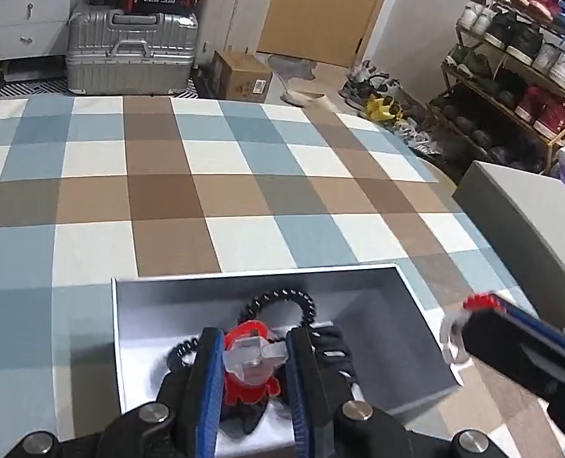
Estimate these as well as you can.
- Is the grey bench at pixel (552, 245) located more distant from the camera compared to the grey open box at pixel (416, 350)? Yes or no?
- yes
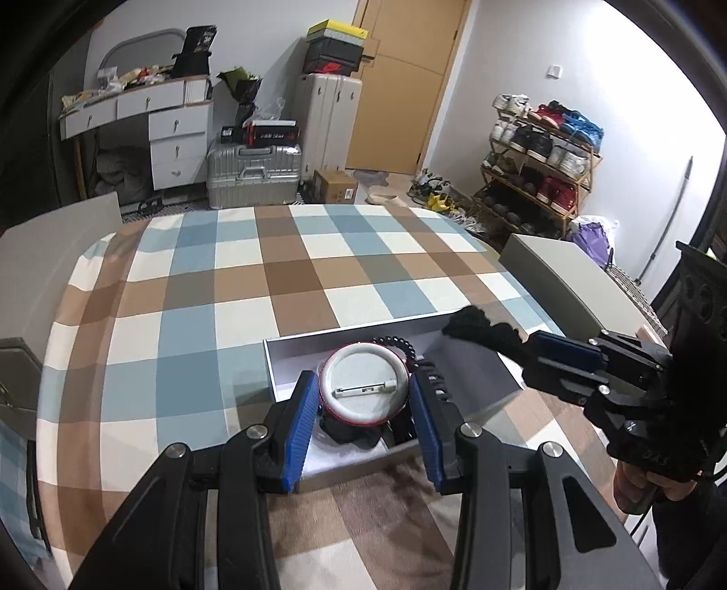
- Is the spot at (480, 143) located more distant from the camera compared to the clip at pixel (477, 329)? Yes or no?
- yes
